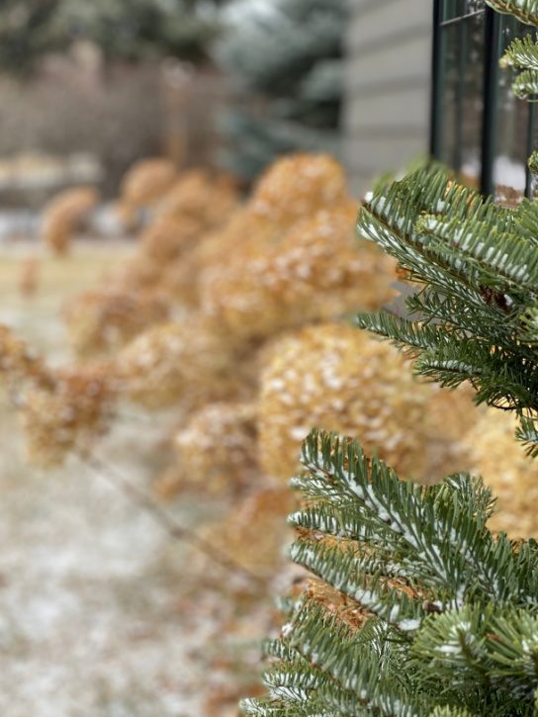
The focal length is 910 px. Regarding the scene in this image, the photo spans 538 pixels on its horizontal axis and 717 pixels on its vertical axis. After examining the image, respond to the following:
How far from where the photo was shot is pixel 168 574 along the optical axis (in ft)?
11.3

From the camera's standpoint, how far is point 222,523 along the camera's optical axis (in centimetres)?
343

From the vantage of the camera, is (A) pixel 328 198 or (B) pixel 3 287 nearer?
(A) pixel 328 198

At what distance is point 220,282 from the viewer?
2.63 metres

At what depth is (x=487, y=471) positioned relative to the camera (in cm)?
155

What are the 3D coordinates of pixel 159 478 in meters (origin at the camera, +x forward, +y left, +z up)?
(4.19, 0.50, -0.55)

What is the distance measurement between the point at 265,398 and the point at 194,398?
1762 mm

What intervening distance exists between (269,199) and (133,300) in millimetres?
1039

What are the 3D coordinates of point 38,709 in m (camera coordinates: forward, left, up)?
(2.64, 0.66, -1.00)

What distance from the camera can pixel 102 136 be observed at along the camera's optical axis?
11.6m

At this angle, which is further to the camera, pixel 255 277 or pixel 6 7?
pixel 6 7

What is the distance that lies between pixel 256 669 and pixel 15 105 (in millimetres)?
10129

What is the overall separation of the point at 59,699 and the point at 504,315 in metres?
2.38

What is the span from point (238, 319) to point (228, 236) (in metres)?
1.03

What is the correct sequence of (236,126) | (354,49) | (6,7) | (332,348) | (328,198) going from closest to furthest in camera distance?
(332,348) → (328,198) → (354,49) → (236,126) → (6,7)

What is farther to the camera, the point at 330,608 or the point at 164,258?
the point at 164,258

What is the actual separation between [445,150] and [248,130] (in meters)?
7.99

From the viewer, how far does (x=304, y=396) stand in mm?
1598

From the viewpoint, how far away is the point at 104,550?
364cm

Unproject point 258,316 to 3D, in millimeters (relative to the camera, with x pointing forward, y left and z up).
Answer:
(2381, 27, 109)

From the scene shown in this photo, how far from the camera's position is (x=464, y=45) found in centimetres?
133

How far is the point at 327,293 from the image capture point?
2.24 metres

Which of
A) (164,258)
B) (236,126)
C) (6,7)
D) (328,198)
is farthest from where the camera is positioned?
(6,7)
